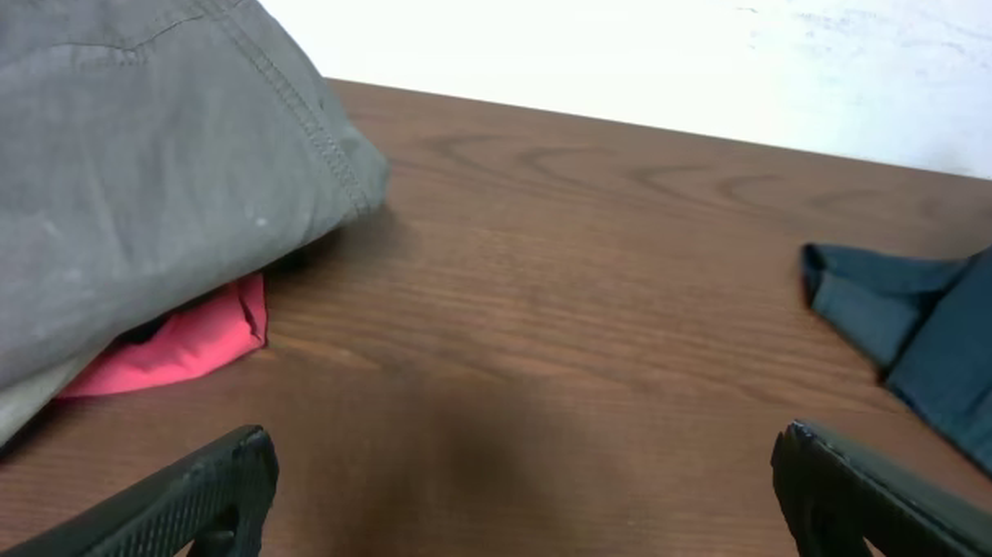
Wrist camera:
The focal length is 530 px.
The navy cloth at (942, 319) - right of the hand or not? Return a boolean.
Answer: true
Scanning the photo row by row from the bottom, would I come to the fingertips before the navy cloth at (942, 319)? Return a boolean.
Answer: true
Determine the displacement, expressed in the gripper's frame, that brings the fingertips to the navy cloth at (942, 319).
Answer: right by 32.0 centimeters, down by 14.5 centimeters, forward by 27.6 centimeters
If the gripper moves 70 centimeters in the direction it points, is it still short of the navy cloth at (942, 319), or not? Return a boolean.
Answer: false
